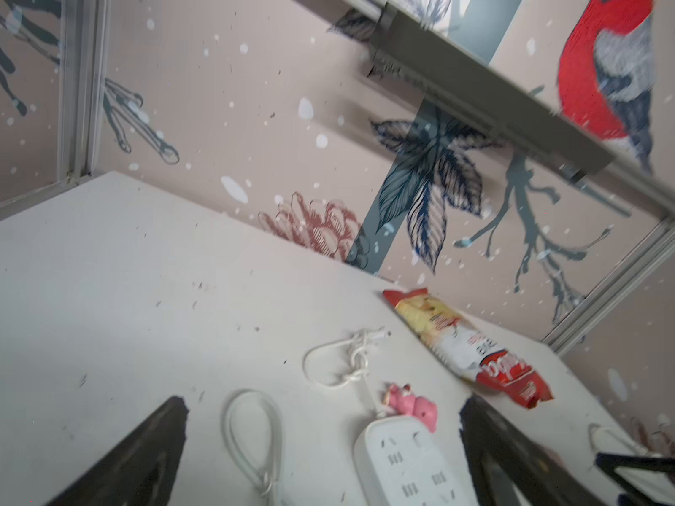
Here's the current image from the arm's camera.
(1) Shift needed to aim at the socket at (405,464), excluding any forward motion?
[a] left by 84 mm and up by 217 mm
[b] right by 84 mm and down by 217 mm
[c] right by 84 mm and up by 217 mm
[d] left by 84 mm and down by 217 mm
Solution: b
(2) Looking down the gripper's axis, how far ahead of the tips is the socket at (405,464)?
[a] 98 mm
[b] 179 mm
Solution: a
